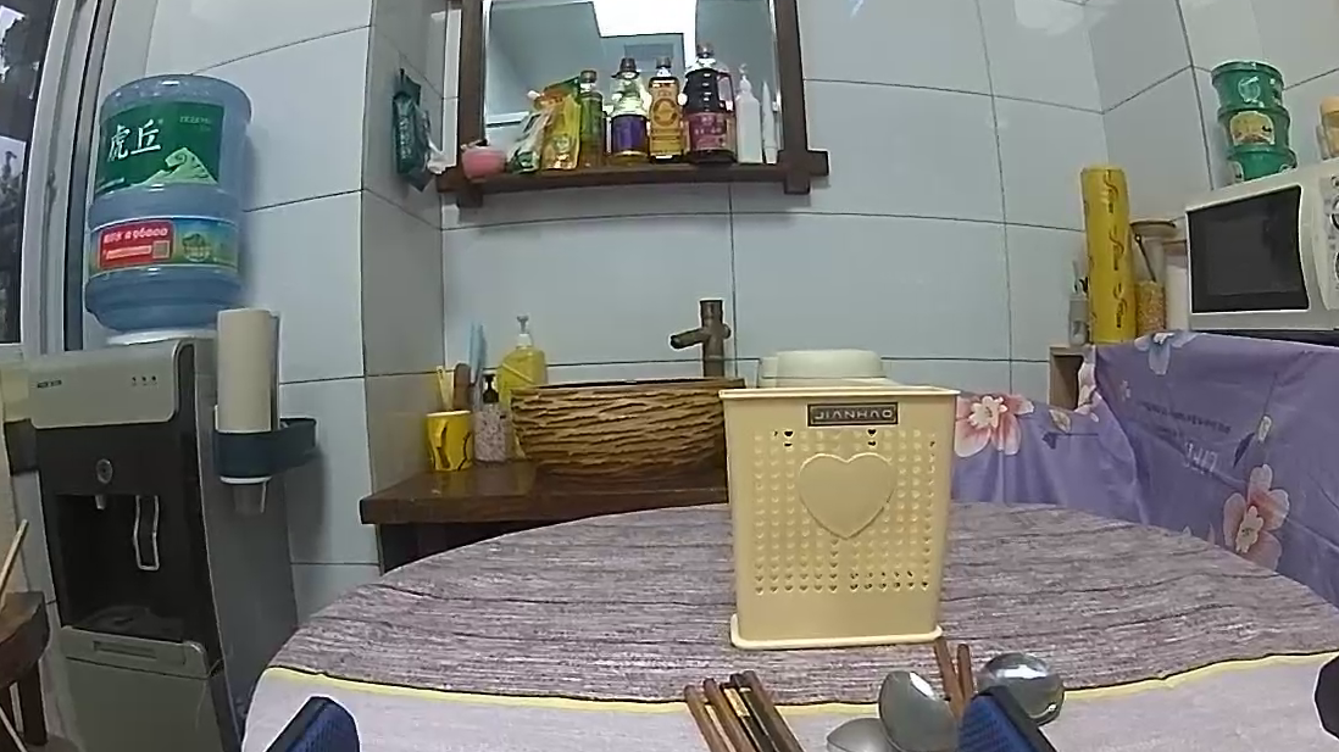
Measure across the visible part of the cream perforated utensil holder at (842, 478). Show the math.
Physical size ~ 12.9 cm
Opposite edges: (732, 520), (947, 510)
Size in the image = sqrt((947 - 732)**2 + (520 - 510)**2) = 215 px
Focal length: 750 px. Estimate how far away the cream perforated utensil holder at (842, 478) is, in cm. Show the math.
Distance from the camera = focal length * physical size / size in the image = 750 * 12.9 / 215 = 45.0 cm
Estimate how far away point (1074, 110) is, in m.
1.350
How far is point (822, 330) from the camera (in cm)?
145.5
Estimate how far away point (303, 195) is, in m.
1.042
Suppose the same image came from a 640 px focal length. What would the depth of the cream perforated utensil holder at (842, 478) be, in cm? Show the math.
Distance from the camera = focal length * physical size / size in the image = 640 * 12.9 / 215 = 38.4 cm
